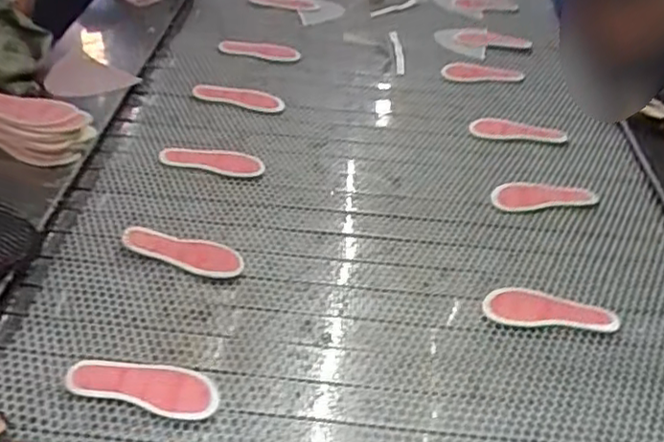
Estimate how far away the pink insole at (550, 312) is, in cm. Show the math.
Opposite edges: (481, 304), (616, 314)
Physical size ≈ 22.2 cm
Size in the image = sqrt((616 - 481)^2 + (314 - 304)^2) = 135 px
Focal length ≈ 660 px
Depth = focal length * physical size / size in the image = 660 * 22.2 / 135 = 108.5 cm
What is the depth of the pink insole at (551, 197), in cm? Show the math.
Opposite edges: (489, 196), (599, 197)
Physical size ≈ 21.2 cm
Size in the image = sqrt((599 - 489)^2 + (197 - 196)^2) = 110 px
Depth = focal length * physical size / size in the image = 660 * 21.2 / 110 = 127.2 cm
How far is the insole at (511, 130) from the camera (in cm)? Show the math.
Opposite edges: (468, 127), (566, 133)
Physical size ≈ 21.2 cm
Size in the image = sqrt((566 - 468)^2 + (133 - 127)^2) = 98 px
Depth = focal length * physical size / size in the image = 660 * 21.2 / 98 = 142.8 cm
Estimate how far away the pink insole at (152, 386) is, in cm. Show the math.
Opposite edges: (66, 372), (220, 400)
Physical size ≈ 22.4 cm
Size in the image = sqrt((220 - 66)^2 + (400 - 372)^2) = 157 px
Depth = focal length * physical size / size in the image = 660 * 22.4 / 157 = 94.2 cm
